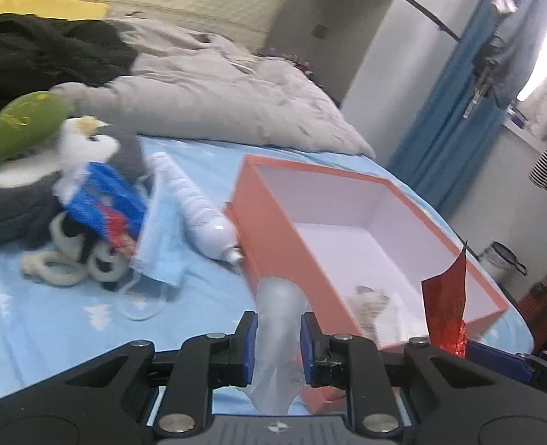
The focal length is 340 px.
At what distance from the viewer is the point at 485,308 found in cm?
43.7

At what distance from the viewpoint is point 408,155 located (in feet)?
8.101

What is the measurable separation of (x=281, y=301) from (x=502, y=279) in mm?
2276

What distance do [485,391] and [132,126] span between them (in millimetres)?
696

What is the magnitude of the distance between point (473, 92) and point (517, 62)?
66.6 cm

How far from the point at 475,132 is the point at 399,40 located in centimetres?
79.5

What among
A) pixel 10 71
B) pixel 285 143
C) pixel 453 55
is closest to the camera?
pixel 10 71

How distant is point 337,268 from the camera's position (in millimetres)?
549

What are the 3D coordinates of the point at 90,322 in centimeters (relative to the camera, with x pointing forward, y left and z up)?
(31.2, 19.0, -10.1)

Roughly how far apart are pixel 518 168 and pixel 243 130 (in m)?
2.022

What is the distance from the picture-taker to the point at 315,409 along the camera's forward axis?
31.0 centimetres

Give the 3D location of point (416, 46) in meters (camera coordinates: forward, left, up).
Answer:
(1.895, -0.914, 1.149)

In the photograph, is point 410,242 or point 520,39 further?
point 520,39

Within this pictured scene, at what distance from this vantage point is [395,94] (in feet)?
6.961

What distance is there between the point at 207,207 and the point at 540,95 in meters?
1.661

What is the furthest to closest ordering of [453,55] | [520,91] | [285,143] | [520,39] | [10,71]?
[453,55], [520,91], [520,39], [285,143], [10,71]

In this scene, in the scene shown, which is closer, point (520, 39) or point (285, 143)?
point (285, 143)

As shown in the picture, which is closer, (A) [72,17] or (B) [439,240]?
(B) [439,240]

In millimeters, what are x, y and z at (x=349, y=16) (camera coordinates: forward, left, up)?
(1901, -476, 1326)

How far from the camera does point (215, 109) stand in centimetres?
70.6

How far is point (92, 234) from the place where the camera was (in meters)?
0.347

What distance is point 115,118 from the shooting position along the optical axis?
59.7 cm

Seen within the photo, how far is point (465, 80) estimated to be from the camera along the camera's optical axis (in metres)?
2.003
